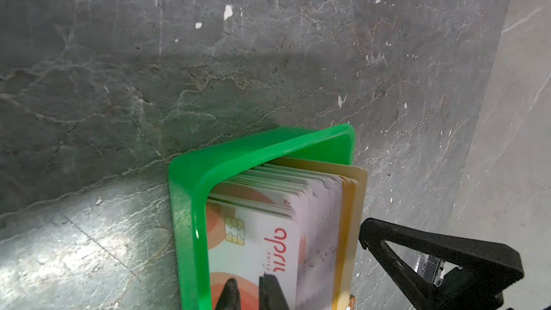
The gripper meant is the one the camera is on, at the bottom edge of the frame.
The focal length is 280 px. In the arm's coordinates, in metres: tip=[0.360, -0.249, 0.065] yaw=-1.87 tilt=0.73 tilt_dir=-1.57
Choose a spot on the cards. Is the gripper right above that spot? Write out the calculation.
Cards: at (254, 241)
Spot straight below the gripper: (206, 256)
Offset right in the image ≈ 0.013 m
Offset up in the image ≈ 0.007 m
Image right, in the arm's axes = (cos(yaw), sin(yaw)) = (cos(-1.87), sin(-1.87)) = (-0.295, -0.956)
Image up, in the arm's axes = (-sin(yaw), cos(yaw)) = (0.956, -0.295)
Move = offset right × image right + offset up × image up = 0.013 × (-0.295, -0.956) + 0.007 × (0.956, -0.295) = (0.003, -0.014) m
Target = tip + move = (0.360, -0.249) + (0.003, -0.014) = (0.363, -0.263) m
Length of the move = √(0.003² + (-0.014)²) = 0.014 m
Lined up (within 0.02 m)? 0.014 < 0.02, so yes
